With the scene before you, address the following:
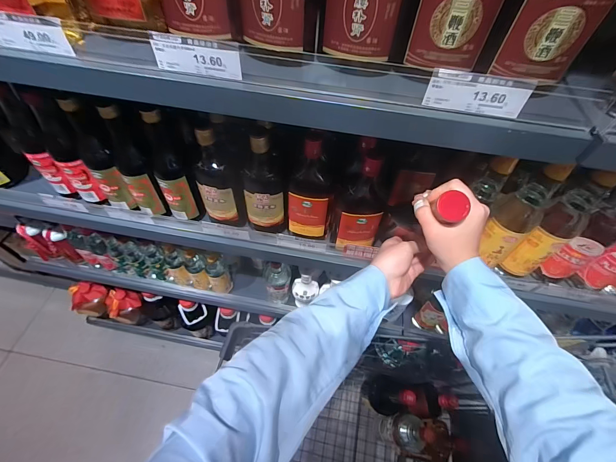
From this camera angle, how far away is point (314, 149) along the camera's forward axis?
476mm

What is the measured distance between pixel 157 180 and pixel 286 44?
34.8 cm

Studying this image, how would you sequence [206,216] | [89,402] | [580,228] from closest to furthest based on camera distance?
[580,228] → [206,216] → [89,402]

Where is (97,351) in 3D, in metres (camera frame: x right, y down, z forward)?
(-0.916, 0.523, 1.321)

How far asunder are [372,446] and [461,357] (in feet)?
1.925

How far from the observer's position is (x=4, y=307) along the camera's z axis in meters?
1.362

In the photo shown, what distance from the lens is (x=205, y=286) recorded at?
2.909 feet

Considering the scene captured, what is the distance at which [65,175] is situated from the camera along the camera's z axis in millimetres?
597

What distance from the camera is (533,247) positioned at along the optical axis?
523mm

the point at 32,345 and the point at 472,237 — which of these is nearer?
the point at 472,237

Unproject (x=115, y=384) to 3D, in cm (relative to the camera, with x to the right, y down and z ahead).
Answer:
(-78.8, 63.1, 124.3)

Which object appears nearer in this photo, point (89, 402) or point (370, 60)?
point (370, 60)

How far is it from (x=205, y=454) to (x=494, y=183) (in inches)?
19.79

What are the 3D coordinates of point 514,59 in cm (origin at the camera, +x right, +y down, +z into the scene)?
(22.3, -18.5, 32.7)

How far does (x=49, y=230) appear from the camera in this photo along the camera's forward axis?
846mm

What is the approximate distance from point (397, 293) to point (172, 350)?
47.82 inches

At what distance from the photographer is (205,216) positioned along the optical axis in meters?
0.654

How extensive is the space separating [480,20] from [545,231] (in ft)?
1.174

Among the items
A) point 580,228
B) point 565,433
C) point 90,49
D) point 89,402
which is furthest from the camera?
point 89,402

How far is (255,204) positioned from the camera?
1.857 ft

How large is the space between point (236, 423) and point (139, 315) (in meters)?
1.075

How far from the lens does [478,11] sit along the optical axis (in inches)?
11.90

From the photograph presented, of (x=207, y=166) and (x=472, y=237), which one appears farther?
(x=207, y=166)
